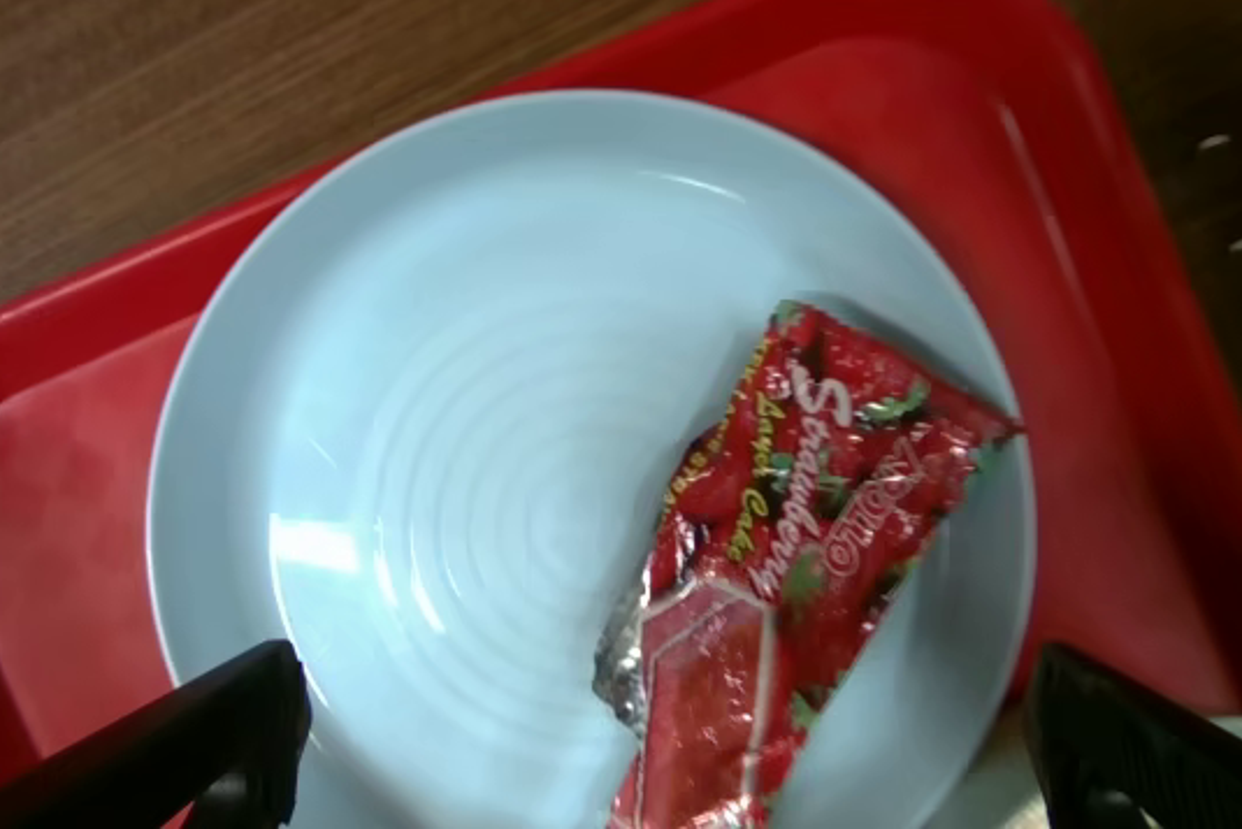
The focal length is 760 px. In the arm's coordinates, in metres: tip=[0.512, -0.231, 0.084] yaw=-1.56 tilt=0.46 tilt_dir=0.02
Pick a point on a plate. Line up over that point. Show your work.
Plate: at (481, 321)
Going straight down, the gripper lands at: (669, 569)
Offset right in the image ≈ -0.042 m
Offset up in the image ≈ 0.055 m
Image right, in the arm's axes = (cos(yaw), sin(yaw)) = (cos(-1.56), sin(-1.56)) = (0.011, -1.000)
Image up, in the arm's axes = (-sin(yaw), cos(yaw)) = (1.000, 0.011)
Move = offset right * image right + offset up * image up = -0.042 * (0.011, -1.000) + 0.055 * (1.000, 0.011) = (0.055, 0.043) m
Target = tip + move = (0.512, -0.231) + (0.055, 0.043) = (0.567, -0.188) m
Length of the move = sqrt(0.055^2 + 0.043^2) = 0.070 m
Lined up to begin with (within 0.02 m)? 0.070 >= 0.02, so no
